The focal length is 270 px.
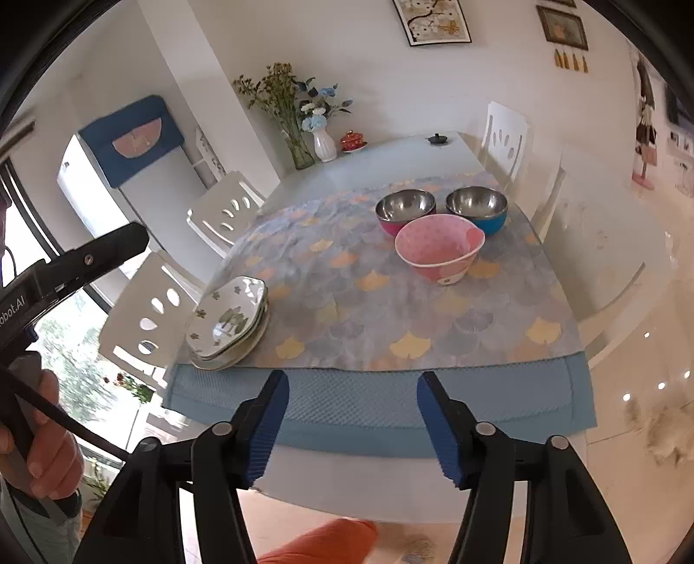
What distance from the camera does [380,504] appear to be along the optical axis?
9.52 inches

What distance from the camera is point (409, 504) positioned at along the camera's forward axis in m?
0.232

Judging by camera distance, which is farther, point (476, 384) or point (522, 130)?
point (522, 130)

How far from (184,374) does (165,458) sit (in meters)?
0.503

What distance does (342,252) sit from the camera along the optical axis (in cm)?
54.3

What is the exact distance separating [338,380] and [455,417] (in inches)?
11.46

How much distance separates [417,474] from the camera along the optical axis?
0.825 feet

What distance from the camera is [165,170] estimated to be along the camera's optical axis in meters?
0.990

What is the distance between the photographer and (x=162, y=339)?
23.75 inches

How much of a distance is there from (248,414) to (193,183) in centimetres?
154.5

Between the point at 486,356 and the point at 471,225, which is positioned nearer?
the point at 486,356

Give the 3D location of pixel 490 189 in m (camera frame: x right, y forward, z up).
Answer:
(0.275, 0.431, 0.231)

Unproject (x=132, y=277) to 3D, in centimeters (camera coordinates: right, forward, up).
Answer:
(-58.6, 54.9, 8.4)

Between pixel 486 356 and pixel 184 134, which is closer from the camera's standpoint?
pixel 486 356

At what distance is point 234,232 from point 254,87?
62.8 cm

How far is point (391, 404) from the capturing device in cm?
31.3

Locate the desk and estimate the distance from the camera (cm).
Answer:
[390,408], 31.0 cm

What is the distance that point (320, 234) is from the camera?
618mm
